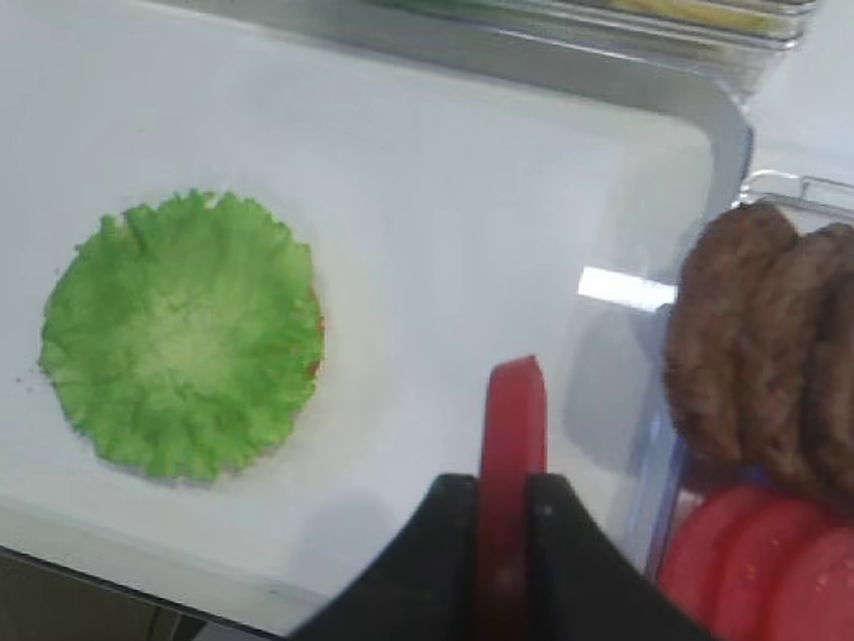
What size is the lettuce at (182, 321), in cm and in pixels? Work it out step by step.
Real size ~ 11.5 cm
Edges: (172, 476), (192, 192)
Size in the image = sqrt((192 - 172)**2 + (476 - 192)**2) = 285 px
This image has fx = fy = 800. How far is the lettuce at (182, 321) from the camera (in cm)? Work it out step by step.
Distance = focal length * real size / size in the image = 800 * 11.5 / 285 = 32.3 cm
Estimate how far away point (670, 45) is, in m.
0.32
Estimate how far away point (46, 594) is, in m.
1.22
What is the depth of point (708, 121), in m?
0.33
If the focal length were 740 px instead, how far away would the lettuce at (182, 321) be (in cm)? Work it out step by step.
Distance = focal length * real size / size in the image = 740 * 11.5 / 285 = 29.9 cm
